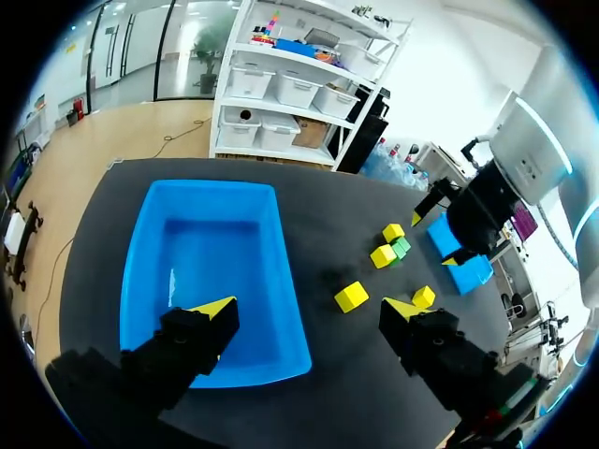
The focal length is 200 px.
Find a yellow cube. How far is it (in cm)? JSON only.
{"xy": [352, 295], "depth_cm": 24.9}
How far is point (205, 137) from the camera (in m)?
1.539
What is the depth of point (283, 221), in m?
0.321
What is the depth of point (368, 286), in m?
0.302
